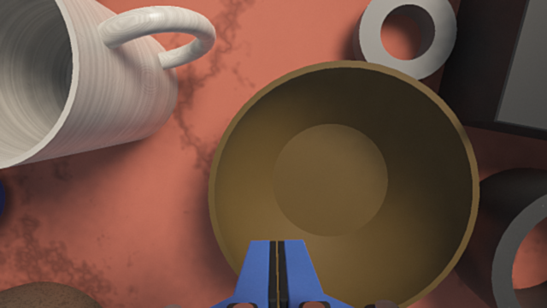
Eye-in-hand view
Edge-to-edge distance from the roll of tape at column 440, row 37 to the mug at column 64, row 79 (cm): 8 cm
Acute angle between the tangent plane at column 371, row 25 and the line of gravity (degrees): 90°
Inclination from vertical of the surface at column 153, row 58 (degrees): 1°
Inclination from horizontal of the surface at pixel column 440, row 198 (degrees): 58°
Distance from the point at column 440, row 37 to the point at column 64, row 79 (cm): 24 cm
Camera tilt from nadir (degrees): 7°
